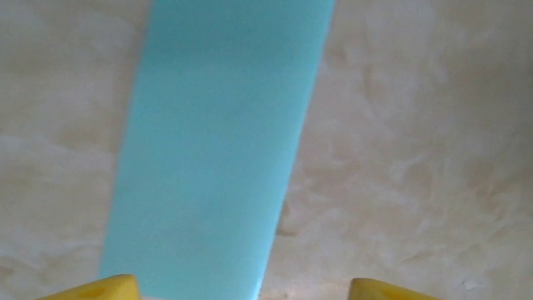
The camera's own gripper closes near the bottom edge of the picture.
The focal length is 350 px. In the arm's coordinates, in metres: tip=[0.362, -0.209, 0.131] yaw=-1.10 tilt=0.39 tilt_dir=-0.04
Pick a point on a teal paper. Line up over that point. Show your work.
Teal paper: at (232, 55)
Where the gripper would land: (204, 201)
Offset right in the image ≈ 0.016 m
Offset up in the image ≈ 0.083 m
Image right, in the arm's axes = (cos(yaw), sin(yaw)) = (cos(-1.10), sin(-1.10)) = (0.454, -0.891)
Image up, in the arm's axes = (-sin(yaw), cos(yaw)) = (0.891, 0.454)
Move = offset right · image right + offset up · image up = 0.016 · (0.454, -0.891) + 0.083 · (0.891, 0.454) = (0.081, 0.023) m
Target = tip + move = (0.362, -0.209) + (0.081, 0.023) = (0.443, -0.186) m
Length of the move = √(0.081² + 0.023²) = 0.084 m
Lined up before the move (within 0.02 m)? 0.084 ≥ 0.02, so no
